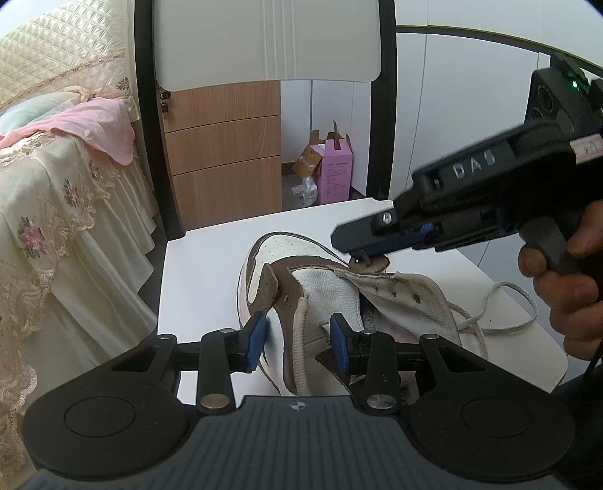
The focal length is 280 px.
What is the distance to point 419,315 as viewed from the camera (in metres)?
0.14

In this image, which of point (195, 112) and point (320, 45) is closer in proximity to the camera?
point (320, 45)

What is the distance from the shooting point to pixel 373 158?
410mm

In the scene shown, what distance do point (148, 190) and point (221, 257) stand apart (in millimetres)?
771

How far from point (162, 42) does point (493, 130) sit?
66.4 cm

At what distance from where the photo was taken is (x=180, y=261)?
0.31 m

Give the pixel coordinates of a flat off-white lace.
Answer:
(298, 351)

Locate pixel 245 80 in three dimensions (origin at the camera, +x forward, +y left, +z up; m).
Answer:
(0.287, 0.061, 0.204)

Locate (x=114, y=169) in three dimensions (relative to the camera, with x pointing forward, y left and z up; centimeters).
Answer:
(57.5, 45.6, 20.7)

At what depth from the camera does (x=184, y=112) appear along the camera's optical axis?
70.9cm

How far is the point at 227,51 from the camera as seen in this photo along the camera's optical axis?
26.0 cm

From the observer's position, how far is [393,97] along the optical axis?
34.8 cm

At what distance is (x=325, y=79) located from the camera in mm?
315

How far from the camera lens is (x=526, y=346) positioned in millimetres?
197

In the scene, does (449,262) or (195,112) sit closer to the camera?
(449,262)

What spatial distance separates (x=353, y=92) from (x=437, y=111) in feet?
1.40

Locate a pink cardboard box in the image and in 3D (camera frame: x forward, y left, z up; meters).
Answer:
(337, 172), at (1.074, -0.159, 0.315)

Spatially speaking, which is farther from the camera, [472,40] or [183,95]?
[183,95]

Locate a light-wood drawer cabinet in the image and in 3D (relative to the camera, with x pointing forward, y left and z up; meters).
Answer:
(226, 151), at (0.840, 0.225, 0.321)

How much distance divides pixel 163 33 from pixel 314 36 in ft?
0.60
